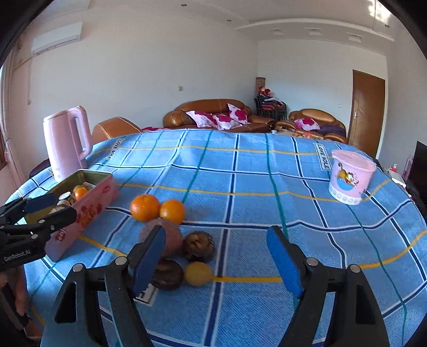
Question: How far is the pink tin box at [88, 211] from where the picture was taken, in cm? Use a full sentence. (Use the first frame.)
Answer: Looking through the camera, the pink tin box at [88, 211] is about 20.9 cm away.

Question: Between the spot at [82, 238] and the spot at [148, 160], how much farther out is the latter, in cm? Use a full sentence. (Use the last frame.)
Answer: Subtracting the depth of the spot at [82, 238] from that of the spot at [148, 160] gives 22.5 cm.

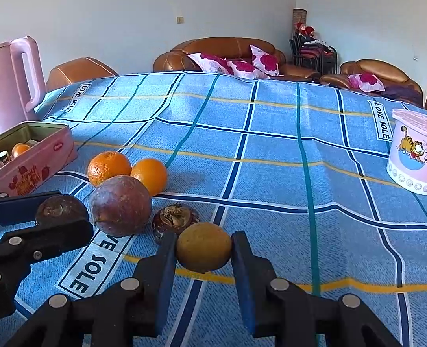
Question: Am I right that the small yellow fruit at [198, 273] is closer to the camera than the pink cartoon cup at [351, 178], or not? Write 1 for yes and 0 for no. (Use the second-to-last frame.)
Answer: 1

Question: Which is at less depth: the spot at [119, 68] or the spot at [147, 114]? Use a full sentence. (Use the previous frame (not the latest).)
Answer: In the comparison between the spot at [119, 68] and the spot at [147, 114], the closer to the camera is the spot at [119, 68].

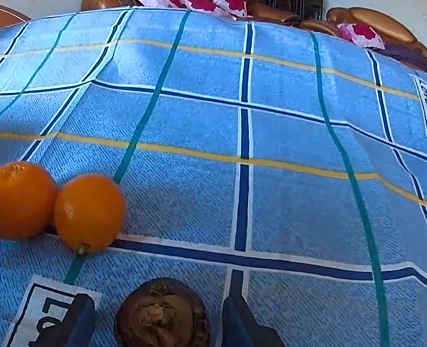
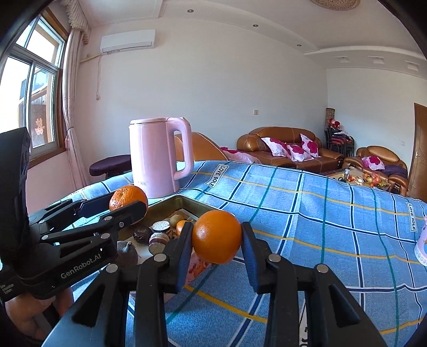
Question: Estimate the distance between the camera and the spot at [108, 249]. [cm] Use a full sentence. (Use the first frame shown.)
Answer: Along the camera's viewing axis, the spot at [108, 249] is 17.1 cm out.

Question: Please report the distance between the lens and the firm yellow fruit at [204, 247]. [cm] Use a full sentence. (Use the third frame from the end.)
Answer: Looking through the camera, the firm yellow fruit at [204, 247] is about 10.6 cm away.

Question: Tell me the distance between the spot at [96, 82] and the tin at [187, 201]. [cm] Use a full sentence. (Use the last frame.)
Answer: The distance of the spot at [96, 82] from the tin at [187, 201] is about 241.6 cm.

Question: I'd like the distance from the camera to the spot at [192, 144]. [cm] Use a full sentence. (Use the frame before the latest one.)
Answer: The image puts the spot at [192, 144] at a depth of 20.8 cm.

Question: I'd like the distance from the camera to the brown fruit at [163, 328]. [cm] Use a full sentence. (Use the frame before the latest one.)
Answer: The camera is separated from the brown fruit at [163, 328] by 9.0 cm.

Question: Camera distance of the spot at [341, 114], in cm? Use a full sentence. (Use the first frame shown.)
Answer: The spot at [341, 114] lies at roughly 270.1 cm from the camera.

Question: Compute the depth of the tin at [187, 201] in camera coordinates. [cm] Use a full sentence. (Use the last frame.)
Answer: The distance from the camera to the tin at [187, 201] is 34.1 cm.

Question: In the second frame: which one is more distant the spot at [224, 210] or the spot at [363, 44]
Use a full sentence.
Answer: For the spot at [224, 210] versus the spot at [363, 44], the deeper object is the spot at [363, 44].

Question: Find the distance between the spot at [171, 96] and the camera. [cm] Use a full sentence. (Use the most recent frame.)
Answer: The distance between the lens and the spot at [171, 96] is 202.1 cm.

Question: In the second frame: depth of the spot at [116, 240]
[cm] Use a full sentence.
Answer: Looking through the camera, the spot at [116, 240] is about 17.8 cm away.

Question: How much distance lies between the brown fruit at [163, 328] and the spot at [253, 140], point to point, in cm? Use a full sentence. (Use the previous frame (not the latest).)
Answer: The distance from the brown fruit at [163, 328] to the spot at [253, 140] is 15.7 cm.

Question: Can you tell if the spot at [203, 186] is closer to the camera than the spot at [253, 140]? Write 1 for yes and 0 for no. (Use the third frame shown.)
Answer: 1

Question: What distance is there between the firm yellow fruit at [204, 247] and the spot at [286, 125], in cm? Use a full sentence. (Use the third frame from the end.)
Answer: The Euclidean distance from the firm yellow fruit at [204, 247] to the spot at [286, 125] measures 29.7 cm.

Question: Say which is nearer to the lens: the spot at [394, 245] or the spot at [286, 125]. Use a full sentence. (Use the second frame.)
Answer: In the comparison between the spot at [394, 245] and the spot at [286, 125], the closer to the camera is the spot at [394, 245].

